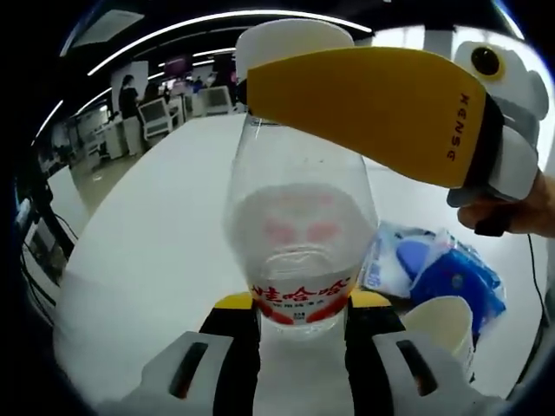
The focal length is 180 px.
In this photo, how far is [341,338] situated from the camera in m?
0.13

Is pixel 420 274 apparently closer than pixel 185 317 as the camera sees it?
No

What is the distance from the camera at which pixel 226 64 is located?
2.04m

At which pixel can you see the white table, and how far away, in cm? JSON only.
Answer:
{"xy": [147, 250], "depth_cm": 17.7}

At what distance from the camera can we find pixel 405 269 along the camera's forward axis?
184mm

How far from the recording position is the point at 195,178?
1.006 feet

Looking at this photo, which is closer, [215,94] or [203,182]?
[203,182]

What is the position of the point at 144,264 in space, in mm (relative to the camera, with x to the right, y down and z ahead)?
(-184, 62, 161)

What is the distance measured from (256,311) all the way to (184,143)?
0.56 meters

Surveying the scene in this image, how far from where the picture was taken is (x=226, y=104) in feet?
6.39

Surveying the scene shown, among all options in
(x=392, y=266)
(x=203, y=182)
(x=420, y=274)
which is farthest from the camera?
(x=203, y=182)

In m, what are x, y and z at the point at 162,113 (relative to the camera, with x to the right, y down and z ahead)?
(-1.750, -1.311, 1.675)

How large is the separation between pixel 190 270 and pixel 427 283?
9.82 inches

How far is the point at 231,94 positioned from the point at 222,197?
7.745ft

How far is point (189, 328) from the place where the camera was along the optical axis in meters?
0.12

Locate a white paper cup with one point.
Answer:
[442,324]

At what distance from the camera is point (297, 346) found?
0.13 meters

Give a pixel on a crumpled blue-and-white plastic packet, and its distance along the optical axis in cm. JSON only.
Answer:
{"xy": [434, 273], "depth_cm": 14.3}

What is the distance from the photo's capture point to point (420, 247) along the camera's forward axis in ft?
0.66

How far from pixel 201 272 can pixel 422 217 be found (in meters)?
0.34

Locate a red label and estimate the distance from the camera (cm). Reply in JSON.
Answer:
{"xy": [301, 298], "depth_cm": 6.8}
